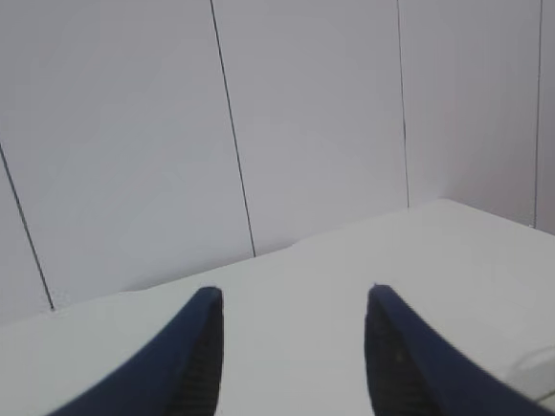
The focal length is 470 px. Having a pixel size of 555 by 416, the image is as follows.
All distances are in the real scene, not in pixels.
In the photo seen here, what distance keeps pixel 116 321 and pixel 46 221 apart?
0.226 metres

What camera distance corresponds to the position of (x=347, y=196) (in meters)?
1.086

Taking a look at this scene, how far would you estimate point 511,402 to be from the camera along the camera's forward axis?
0.071 meters

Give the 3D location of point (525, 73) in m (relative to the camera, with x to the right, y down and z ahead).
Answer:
(0.609, -0.331, 1.146)

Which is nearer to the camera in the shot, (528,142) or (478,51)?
(478,51)

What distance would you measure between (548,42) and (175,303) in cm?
106.3

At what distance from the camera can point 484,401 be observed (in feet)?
0.233

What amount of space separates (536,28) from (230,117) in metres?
0.776

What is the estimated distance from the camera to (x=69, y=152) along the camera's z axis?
85.4 cm

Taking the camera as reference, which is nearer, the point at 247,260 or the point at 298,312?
the point at 298,312

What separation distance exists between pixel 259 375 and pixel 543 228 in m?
1.057

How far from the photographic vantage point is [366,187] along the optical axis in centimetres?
109.6

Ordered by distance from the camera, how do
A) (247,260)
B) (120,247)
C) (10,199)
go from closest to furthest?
(10,199) < (120,247) < (247,260)

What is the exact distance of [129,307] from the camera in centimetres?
88.5

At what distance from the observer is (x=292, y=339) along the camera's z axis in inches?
28.12

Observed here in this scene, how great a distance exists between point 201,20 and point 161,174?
298mm

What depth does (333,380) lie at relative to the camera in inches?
24.30

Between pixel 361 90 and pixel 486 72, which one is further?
pixel 486 72

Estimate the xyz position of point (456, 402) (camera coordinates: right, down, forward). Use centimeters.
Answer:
(2.7, 2.9, 7.1)

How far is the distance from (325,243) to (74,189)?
0.517 m

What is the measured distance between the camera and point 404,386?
0.088 m

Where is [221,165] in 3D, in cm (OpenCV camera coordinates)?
(-11.4, -8.6, 96.0)

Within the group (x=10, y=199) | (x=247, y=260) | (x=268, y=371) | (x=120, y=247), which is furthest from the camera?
(x=247, y=260)
